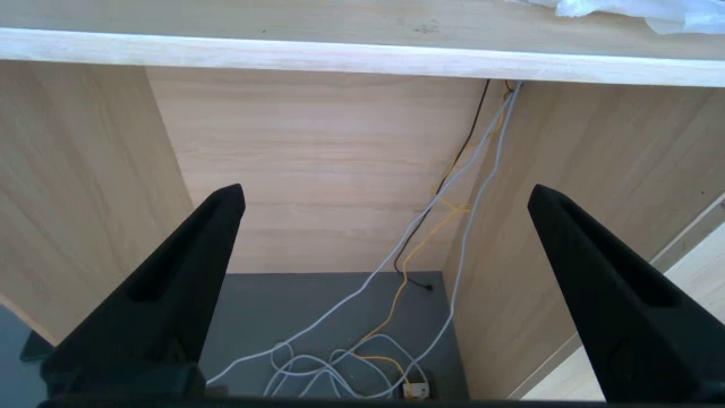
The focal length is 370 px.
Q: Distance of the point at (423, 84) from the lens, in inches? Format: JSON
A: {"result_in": 30.6}
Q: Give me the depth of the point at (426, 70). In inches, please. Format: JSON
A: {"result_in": 9.8}
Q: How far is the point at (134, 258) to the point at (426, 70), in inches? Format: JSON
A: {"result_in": 27.3}
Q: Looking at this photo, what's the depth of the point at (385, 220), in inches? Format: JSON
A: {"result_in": 41.7}
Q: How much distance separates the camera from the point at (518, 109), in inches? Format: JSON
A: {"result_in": 30.0}
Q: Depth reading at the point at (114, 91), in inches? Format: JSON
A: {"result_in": 25.0}
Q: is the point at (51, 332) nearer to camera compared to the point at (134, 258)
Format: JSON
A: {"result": true}
